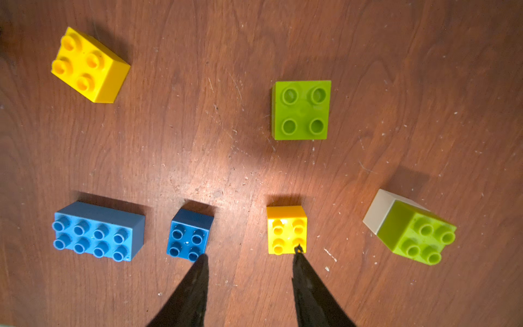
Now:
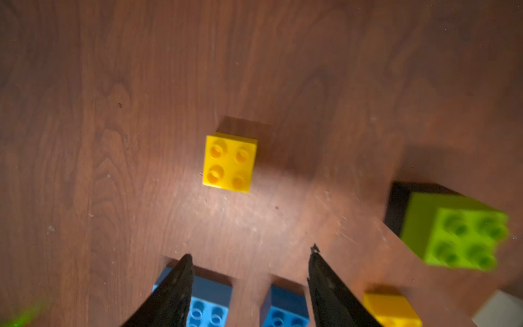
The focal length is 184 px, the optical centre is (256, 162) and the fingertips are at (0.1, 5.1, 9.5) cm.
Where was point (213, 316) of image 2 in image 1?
[115, 235]
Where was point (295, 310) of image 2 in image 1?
[197, 225]
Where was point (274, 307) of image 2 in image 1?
[175, 222]
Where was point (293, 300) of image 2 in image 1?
[198, 220]
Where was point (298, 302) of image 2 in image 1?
[203, 221]
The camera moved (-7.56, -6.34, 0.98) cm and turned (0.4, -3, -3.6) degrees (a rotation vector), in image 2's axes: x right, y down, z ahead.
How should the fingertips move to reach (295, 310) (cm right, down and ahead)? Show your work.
In image 1: (197, 225)
Lens distortion: small
Corrected for the turn = (197, 225) rotated by (-0.4, 3, 3.6) degrees = (204, 222)
Shift in x = 204 − 295 = -91 px
Pixels from centre = 204 − 256 = -52 px
Depth = (focal length × move right − pixels from centre × move ahead) ÷ shift = (184 × (-7.56) − (-52) × 0.98) ÷ (-91) = (-1391.04 − (-50.96)) ÷ (-91) = -1340.08 ÷ (-91) = 14.7 cm
Right of the camera ≈ 3.2 cm
Down from the camera ≈ 11.1 cm
From the fingertips = (right, down, depth) − fingertips = (3.2, 11.1, 14.7) − (0.1, 5.1, 9.5) = (3.1, 6.0, 5.2) cm
Between the fingers? no
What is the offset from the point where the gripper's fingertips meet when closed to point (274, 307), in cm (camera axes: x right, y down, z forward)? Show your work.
In image 1: (175, 222)
Lens distortion: small
Corrected for the turn = (175, 222) rotated by (-0.4, 3, 3.6) degrees = (183, 217)
Shift in x = 183 − 274 = -91 px
Pixels from centre = 183 − 256 = -73 px
Depth = (focal length × move right − pixels from centre × move ahead) ÷ shift = (184 × (-7.56) − (-73) × 0.98) ÷ (-91) = (-1391.04 − (-71.54)) ÷ (-91) = -1319.5 ÷ (-91) = 14.5 cm
Right of the camera ≈ 1.4 cm
Down from the camera ≈ 10.8 cm
From the fingertips = (right, down, depth) − fingertips = (1.4, 10.8, 14.5) − (0.1, 5.1, 9.5) = (1.3, 5.7, 5.0) cm
Between the fingers? no
